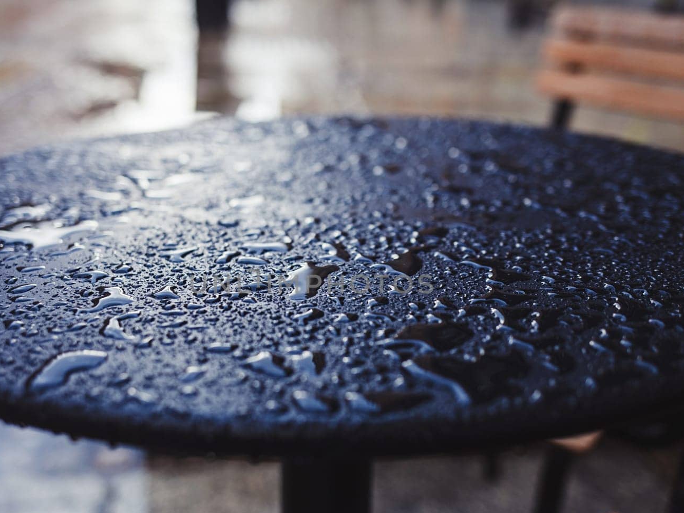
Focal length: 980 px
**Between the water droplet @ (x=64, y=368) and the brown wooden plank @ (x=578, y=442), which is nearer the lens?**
the water droplet

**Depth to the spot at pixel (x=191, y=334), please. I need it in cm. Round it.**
about 64 cm

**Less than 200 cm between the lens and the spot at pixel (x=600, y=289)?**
yep

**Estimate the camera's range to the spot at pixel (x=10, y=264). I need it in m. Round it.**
about 0.72 m

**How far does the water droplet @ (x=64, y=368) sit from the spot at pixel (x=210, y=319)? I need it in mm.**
about 103 mm

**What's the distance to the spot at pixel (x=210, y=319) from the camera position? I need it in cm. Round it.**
about 66 cm

